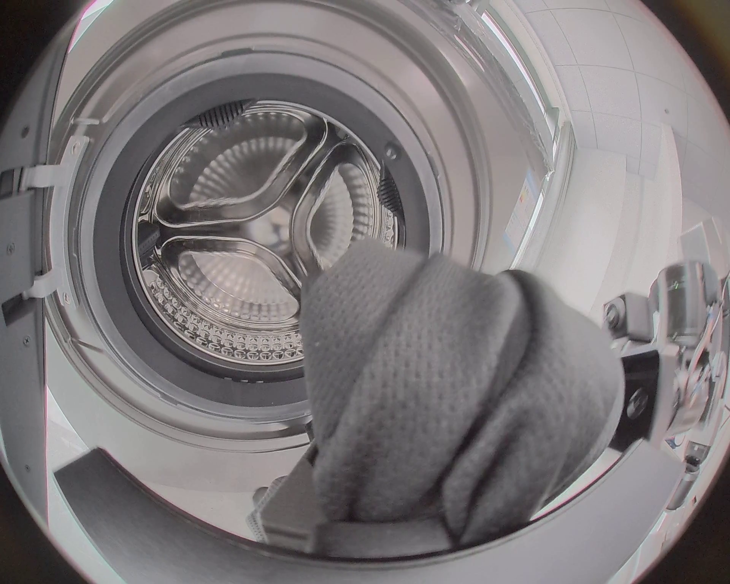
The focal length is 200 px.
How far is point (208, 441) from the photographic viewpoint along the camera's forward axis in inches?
6.34

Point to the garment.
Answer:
[449,388]

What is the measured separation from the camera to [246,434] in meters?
0.190

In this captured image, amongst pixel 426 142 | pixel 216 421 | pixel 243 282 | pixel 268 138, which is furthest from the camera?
pixel 243 282

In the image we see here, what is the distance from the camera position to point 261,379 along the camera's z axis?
22.1 cm

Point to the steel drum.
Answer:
(250, 237)

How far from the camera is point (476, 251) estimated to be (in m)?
0.215

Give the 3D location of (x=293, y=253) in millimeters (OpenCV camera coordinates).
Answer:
(-153, -81, 403)

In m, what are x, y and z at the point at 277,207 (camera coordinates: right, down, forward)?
(-0.169, -0.164, 0.347)

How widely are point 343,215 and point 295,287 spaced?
201mm

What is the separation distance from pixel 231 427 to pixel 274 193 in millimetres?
380

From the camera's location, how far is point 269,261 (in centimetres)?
38.7

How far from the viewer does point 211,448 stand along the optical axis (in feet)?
0.524

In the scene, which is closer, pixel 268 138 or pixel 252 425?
pixel 252 425

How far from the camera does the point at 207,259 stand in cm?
34.0

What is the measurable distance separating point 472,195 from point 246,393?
33.2cm

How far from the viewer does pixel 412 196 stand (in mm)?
167

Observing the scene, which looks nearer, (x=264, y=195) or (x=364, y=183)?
(x=264, y=195)

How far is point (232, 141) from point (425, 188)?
380 mm
